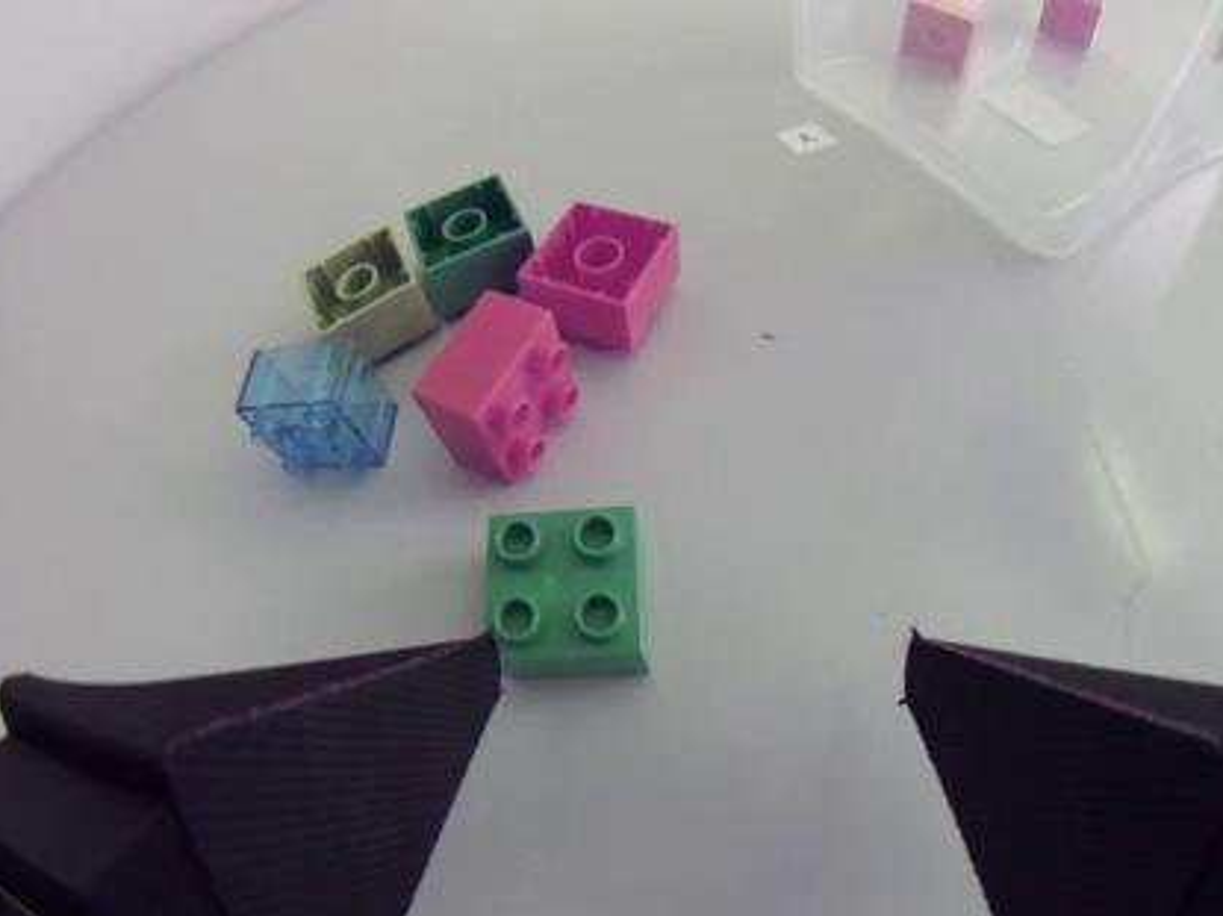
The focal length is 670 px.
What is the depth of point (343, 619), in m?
0.143
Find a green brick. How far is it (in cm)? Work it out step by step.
Location: (570, 584)
Opposite edges: (485, 601), (638, 589)
Apparent span = √((638 - 485)² + (601 - 589)²) = 153 px
Physical span ≈ 3.1 cm
Distance from the camera = focal length · physical span / apparent span = 670 · 3.1 / 153 = 13.6 cm
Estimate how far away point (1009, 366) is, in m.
0.174
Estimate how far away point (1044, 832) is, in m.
0.062
